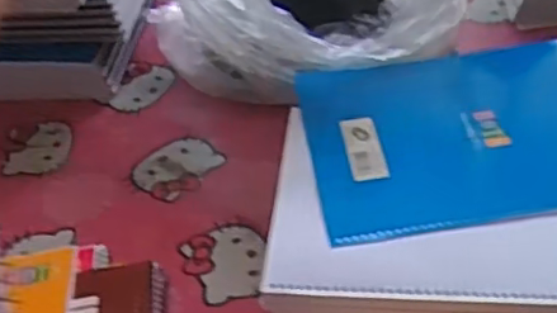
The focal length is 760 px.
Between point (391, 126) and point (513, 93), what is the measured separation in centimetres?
11.4

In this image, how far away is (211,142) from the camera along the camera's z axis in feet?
2.436

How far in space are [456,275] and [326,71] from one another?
0.775ft

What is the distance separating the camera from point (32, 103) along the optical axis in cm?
80.7

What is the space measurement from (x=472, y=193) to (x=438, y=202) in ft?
0.093

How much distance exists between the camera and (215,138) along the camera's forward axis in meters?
0.746

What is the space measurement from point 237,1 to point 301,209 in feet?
0.759

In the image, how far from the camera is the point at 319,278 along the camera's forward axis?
0.547 meters

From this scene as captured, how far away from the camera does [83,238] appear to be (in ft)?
2.214

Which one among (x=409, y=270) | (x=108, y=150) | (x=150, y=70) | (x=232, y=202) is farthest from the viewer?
(x=150, y=70)

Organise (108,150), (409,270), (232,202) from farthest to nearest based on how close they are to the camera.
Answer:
(108,150), (232,202), (409,270)

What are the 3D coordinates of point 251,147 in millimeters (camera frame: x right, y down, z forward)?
(-26, -8, 727)

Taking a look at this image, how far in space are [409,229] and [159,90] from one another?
361mm

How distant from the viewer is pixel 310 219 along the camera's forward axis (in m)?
0.578

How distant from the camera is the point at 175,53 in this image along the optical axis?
0.817 m

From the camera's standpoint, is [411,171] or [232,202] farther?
[232,202]

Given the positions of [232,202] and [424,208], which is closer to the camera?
[424,208]

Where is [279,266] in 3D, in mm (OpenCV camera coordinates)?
(1, 81, 553)

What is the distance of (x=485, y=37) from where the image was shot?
2.718ft

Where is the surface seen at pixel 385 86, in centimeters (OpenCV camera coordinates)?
(9.7, -6.4, 69.3)

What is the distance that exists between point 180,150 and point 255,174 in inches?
3.47

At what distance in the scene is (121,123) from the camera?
781mm

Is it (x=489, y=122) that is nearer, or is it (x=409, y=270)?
(x=409, y=270)
